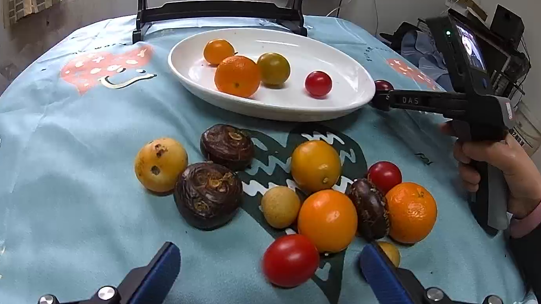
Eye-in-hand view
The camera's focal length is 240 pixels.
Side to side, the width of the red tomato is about 3.1 centimetres.
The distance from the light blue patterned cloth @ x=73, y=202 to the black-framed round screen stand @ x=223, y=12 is 47.4 centimetres.
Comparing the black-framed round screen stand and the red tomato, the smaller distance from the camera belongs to the red tomato.
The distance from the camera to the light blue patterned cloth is 13.4 centimetres.
